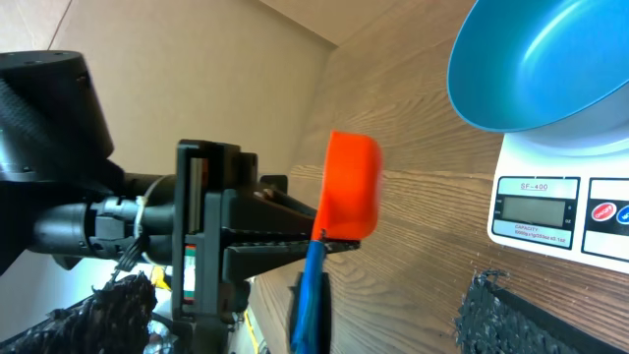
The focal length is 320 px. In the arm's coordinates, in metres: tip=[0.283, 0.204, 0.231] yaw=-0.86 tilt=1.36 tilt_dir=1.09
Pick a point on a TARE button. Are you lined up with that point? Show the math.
TARE button: at (603, 211)
Going straight down, the gripper lands at: (315, 293)
Offset right in the image ≈ 0.026 m
Offset up in the image ≈ 0.093 m
Image right, in the arm's axes = (cos(yaw), sin(yaw)) = (cos(-0.86), sin(-0.86)) = (0.652, -0.758)
Image up, in the arm's axes = (-sin(yaw), cos(yaw)) = (0.758, 0.652)
Move = offset right · image right + offset up · image up = 0.026 · (0.652, -0.758) + 0.093 · (0.758, 0.652) = (0.087, 0.041) m
Goal = tip + move = (0.283, 0.204) + (0.087, 0.041) = (0.370, 0.245) m
Length of the move = √(0.087² + 0.041²) = 0.096 m
Lined up (within 0.02 m)? 0.096 ≥ 0.02, so no
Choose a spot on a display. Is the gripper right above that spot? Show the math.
Display: at (532, 210)
Going straight down, the gripper lands at: (315, 293)
Offset right in the image ≈ -0.016 m (measured parallel to the ground, though from here the point appears right of the landing spot)
Offset up in the image ≈ 0.119 m
Image right, in the arm's axes = (cos(yaw), sin(yaw)) = (cos(-0.86), sin(-0.86)) = (0.652, -0.758)
Image up, in the arm's axes = (-sin(yaw), cos(yaw)) = (0.758, 0.652)
Move = offset right · image right + offset up · image up = -0.016 · (0.652, -0.758) + 0.119 · (0.758, 0.652) = (0.080, 0.090) m
Goal = tip + move = (0.283, 0.204) + (0.080, 0.090) = (0.363, 0.294) m
Length of the move = √(0.080² + 0.090²) = 0.120 m
Lined up (within 0.02 m)? 0.120 ≥ 0.02, so no
